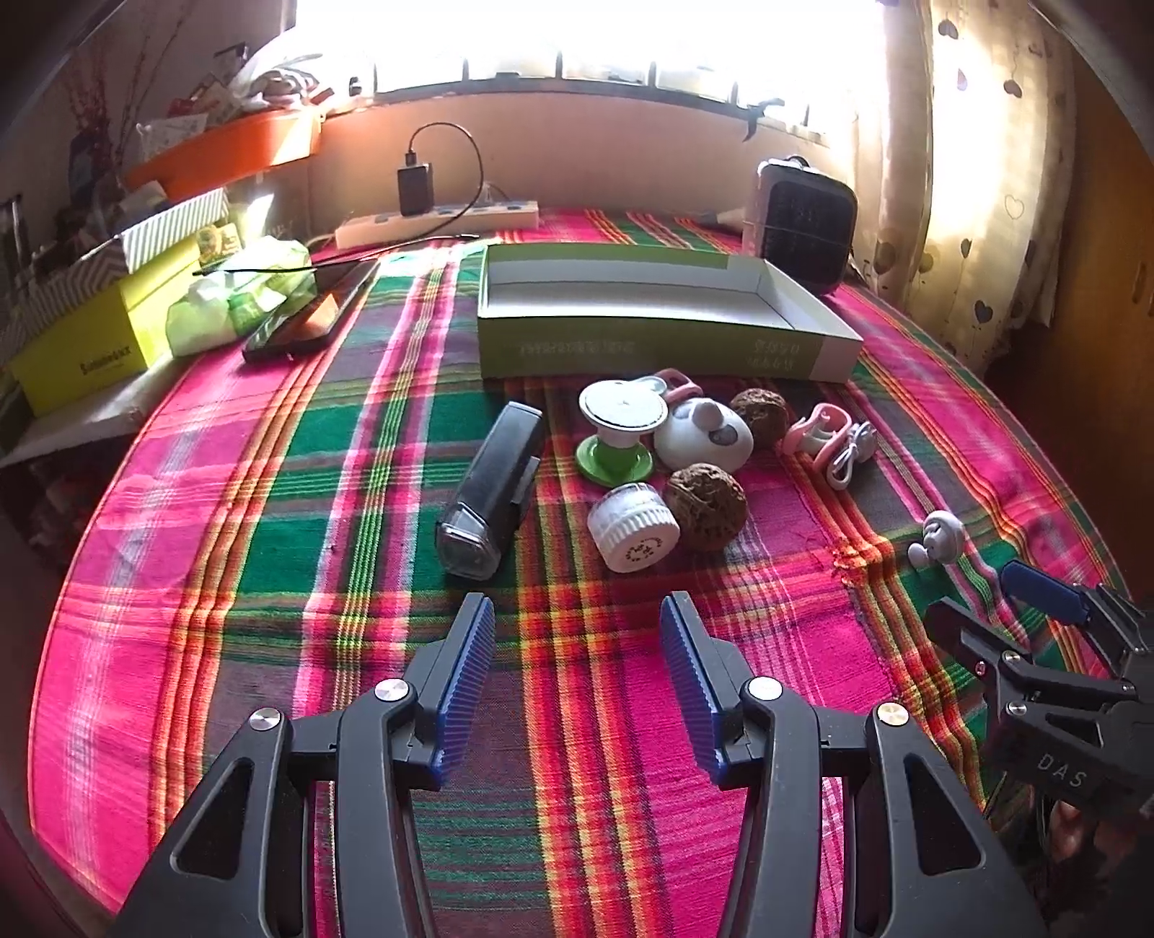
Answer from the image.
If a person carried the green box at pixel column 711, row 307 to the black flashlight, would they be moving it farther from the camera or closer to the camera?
closer
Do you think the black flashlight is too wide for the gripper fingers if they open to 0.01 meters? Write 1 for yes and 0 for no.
1
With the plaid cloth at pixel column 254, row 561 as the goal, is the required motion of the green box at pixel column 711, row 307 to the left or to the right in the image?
left
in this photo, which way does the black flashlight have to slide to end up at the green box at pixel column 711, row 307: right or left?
right
